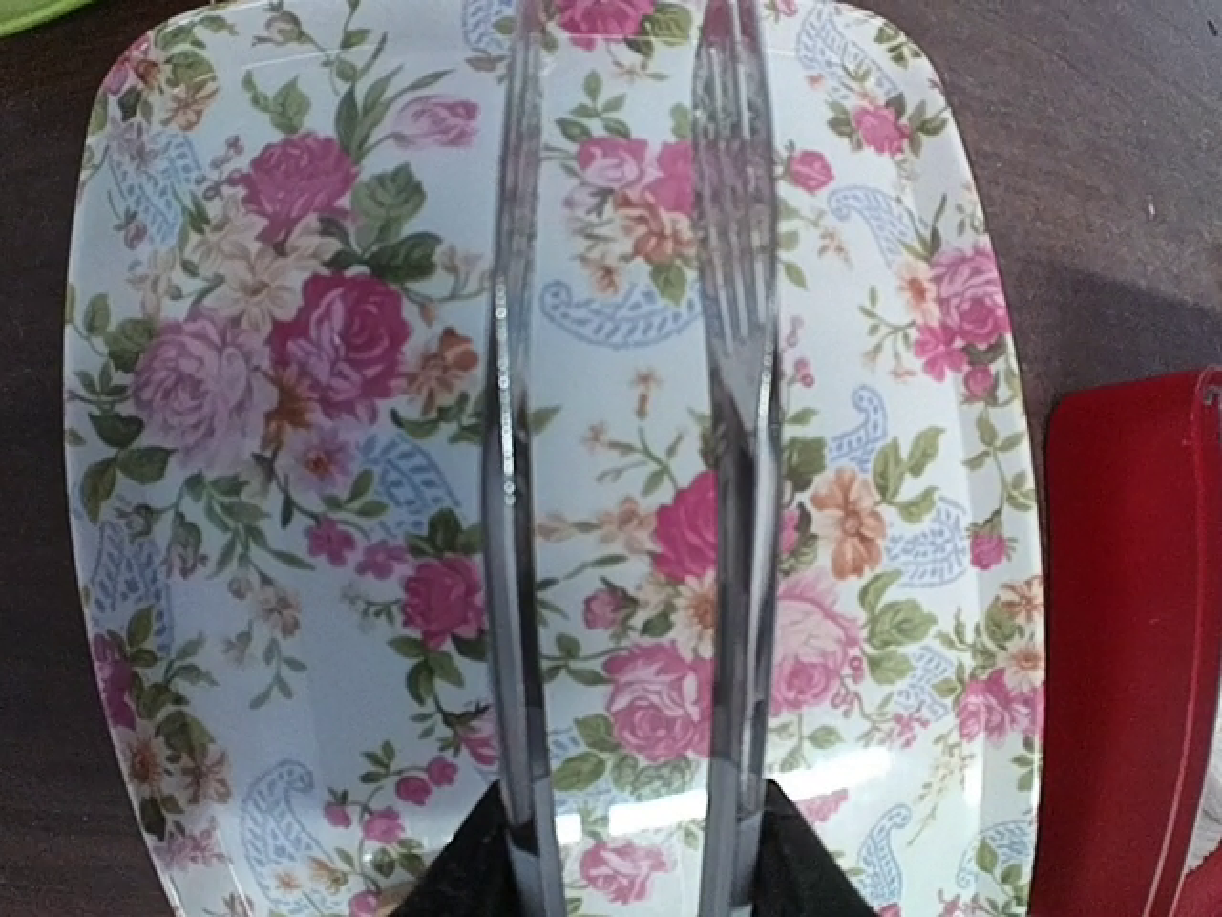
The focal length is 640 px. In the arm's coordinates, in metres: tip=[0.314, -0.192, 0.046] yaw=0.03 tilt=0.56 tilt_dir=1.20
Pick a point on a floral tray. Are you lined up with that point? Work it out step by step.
Floral tray: pixel (277, 297)
Going straight down, the gripper lands at: (594, 744)
Gap right in the image ≈ -0.067 m
Gap up in the image ≈ 0.091 m
Image right, in the arm's axes = (cos(yaw), sin(yaw)) = (cos(0.03), sin(0.03)) = (1.000, 0.030)
Image up, in the arm's axes = (-sin(yaw), cos(yaw)) = (-0.030, 1.000)
Move = gap right × image right + gap up × image up = -0.067 × (1.000, 0.030) + 0.091 × (-0.030, 1.000) = (-0.070, 0.089) m
New position = tip + move = (0.314, -0.192) + (-0.070, 0.089) = (0.244, -0.103) m
Length of the move = √((-0.070)² + 0.089²) = 0.113 m
Lined up (within 0.02 m)? 0.113 ≥ 0.02, so no
